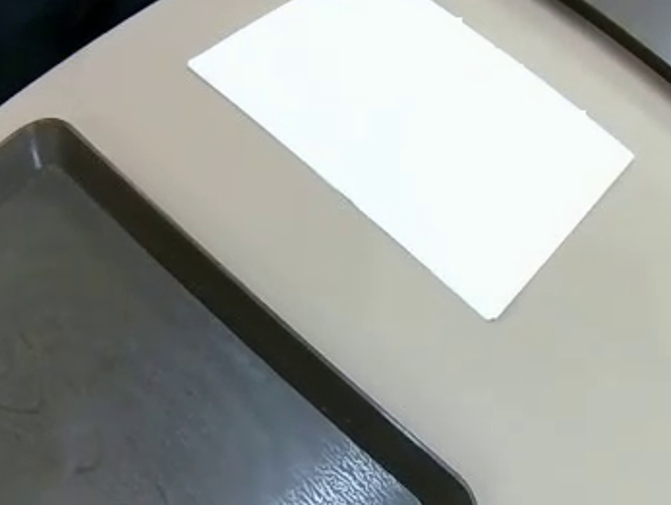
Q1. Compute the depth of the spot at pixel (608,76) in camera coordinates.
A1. 58.7 cm

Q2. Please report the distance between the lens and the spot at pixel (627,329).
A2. 46.5 cm

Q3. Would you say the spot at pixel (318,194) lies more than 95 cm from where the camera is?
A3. Nope

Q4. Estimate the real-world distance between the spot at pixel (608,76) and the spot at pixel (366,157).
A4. 25.5 cm

